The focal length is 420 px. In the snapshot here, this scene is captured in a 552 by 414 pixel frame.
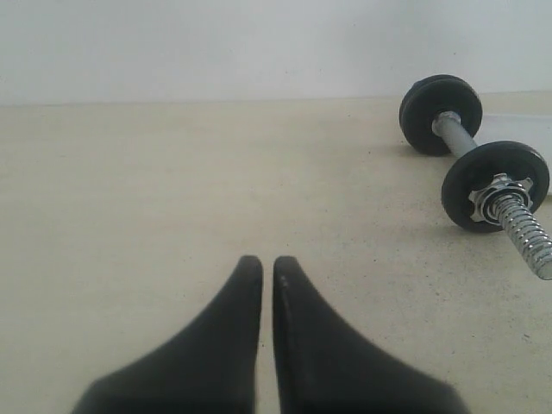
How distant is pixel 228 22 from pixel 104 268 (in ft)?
1.21

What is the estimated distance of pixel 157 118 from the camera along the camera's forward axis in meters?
0.59

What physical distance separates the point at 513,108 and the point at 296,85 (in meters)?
0.31

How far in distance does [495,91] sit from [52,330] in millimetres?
664

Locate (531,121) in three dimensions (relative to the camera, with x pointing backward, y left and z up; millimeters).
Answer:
(-567, -340, 88)

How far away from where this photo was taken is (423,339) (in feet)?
0.95

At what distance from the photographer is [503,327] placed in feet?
0.97

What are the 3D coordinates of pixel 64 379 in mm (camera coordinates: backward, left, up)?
(-278, 136, -124)

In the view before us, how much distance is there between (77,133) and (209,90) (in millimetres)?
188

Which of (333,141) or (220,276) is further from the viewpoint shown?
(333,141)

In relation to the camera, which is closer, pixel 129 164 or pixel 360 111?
pixel 129 164

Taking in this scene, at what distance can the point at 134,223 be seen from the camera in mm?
404

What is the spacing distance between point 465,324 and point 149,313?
0.743 ft

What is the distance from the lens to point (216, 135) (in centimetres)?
54.3

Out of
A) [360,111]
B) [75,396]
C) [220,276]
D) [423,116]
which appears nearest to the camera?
[75,396]

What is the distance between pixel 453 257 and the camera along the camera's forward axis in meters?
0.35

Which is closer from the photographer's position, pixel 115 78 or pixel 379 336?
pixel 379 336

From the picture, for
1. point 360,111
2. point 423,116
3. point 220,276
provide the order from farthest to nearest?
point 360,111, point 423,116, point 220,276

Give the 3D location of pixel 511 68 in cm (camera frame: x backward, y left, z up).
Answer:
(-64.5, -35.7, 17.9)

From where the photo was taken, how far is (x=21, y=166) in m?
0.50

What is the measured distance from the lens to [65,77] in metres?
0.59

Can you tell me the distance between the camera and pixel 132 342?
297mm

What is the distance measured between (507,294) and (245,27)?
447 mm
